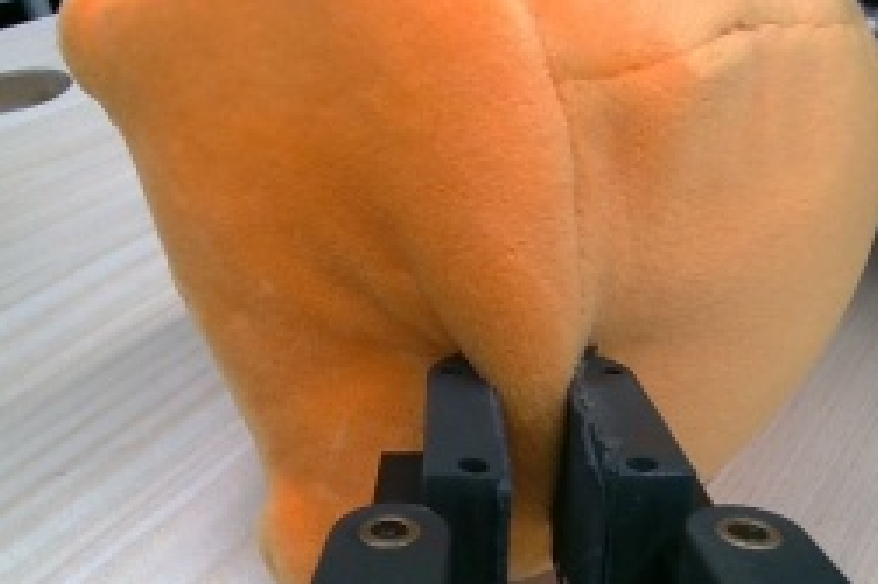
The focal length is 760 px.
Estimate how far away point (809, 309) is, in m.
0.114
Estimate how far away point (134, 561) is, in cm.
14.6
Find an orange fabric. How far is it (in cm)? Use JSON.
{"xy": [487, 169], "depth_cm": 9.6}
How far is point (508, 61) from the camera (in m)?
0.092
